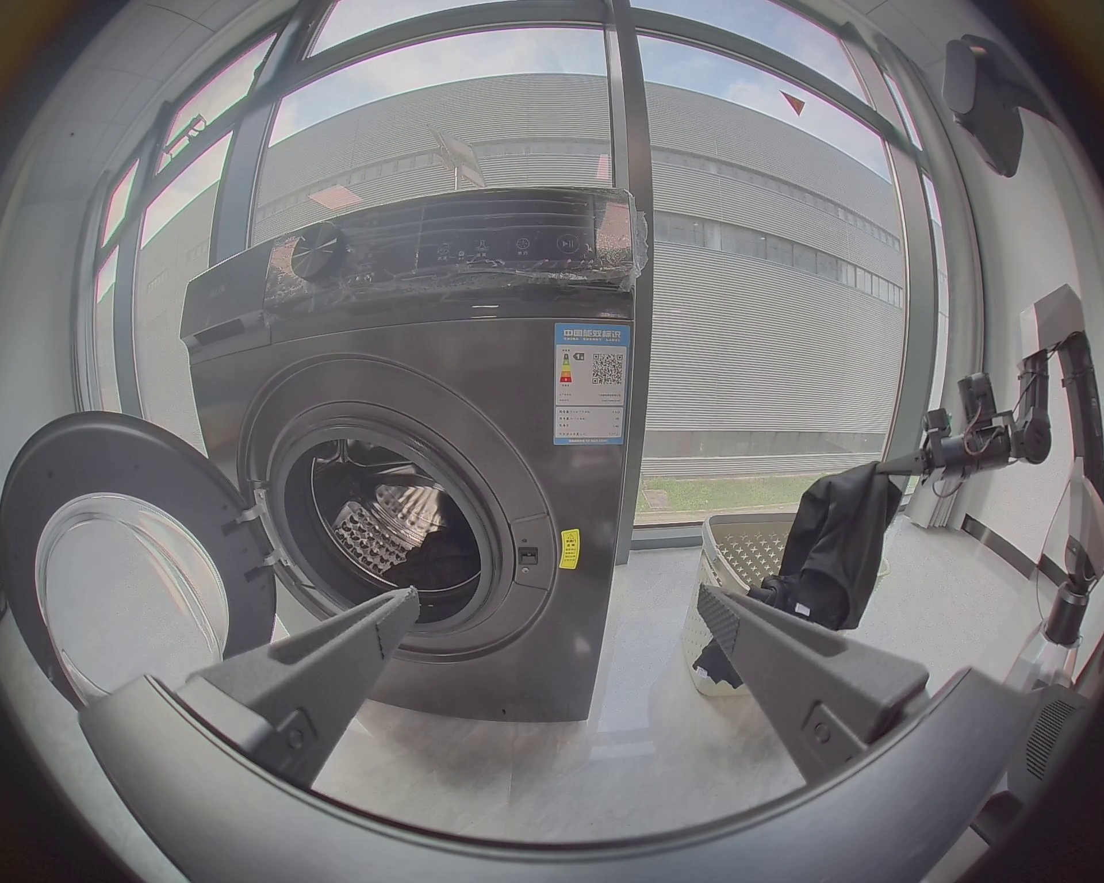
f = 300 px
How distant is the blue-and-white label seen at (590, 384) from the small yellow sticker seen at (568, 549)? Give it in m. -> 0.180
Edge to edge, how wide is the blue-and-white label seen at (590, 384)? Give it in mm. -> 64
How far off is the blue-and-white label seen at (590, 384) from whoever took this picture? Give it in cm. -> 26.4
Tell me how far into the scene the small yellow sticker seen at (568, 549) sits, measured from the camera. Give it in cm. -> 31.9
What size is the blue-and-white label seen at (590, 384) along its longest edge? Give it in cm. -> 11.1
